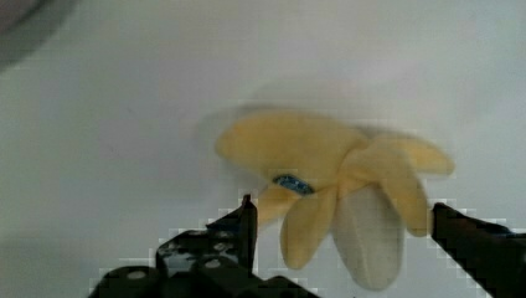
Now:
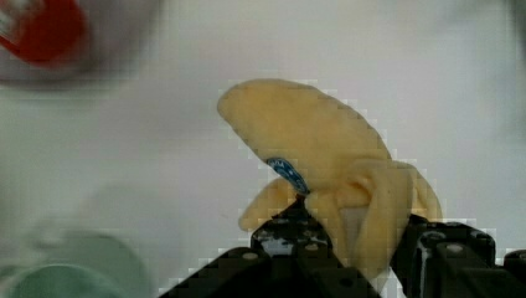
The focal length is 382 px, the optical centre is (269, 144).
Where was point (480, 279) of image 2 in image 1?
on the gripper
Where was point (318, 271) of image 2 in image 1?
on the gripper
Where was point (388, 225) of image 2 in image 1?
moved
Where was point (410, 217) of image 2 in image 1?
on the gripper
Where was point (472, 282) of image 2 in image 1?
on the gripper
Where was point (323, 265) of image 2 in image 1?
on the gripper
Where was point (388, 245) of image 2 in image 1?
moved
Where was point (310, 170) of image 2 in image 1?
moved
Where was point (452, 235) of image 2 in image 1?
on the gripper
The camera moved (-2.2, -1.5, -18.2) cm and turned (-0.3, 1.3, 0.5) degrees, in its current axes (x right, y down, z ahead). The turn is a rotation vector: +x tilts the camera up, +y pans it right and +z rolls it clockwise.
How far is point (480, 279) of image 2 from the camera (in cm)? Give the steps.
Same point in image 1: it moves with the camera, so can't triangulate
Depth by eye ≈ 8.9 cm
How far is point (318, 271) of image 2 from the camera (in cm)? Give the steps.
Same point in image 1: it moves with the camera, so can't triangulate
Depth by eye ≈ 9.1 cm
